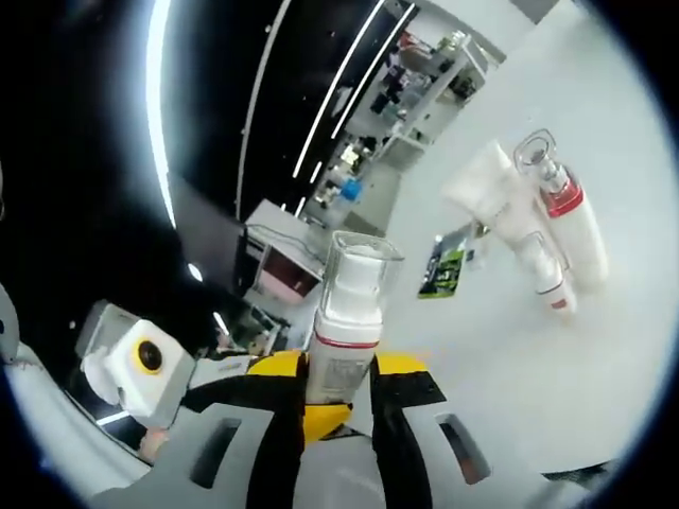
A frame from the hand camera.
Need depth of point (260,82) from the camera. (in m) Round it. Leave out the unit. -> 2.18
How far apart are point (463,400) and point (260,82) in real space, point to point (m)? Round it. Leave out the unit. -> 3.35
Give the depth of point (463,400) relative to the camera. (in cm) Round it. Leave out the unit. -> 21
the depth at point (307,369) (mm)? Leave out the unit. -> 101
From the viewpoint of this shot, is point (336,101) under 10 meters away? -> Yes.
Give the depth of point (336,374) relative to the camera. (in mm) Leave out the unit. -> 98
